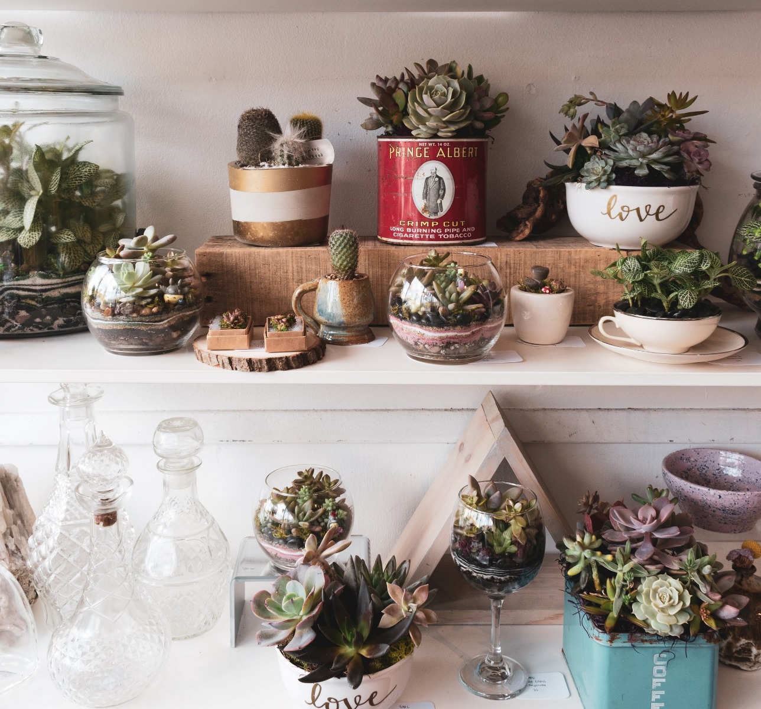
* **the cut glass decanter @ [182, 539] observed depth (cm):** 123.4
* **the crystal glass decanter @ [65, 510] depth value (cm):** 123.5
* **depth reading for the wine glass terrarium @ [497, 569] (cm):** 110.0
* **distance from camera to the rustic wood plank @ [378, 259] (cm):** 117.7
* **camera-to-succulent arrangement in tin @ [646, 569] distance (cm):** 110.3
* **the spot at pixel [609, 522] distance from viewpoint (cm):** 117.5
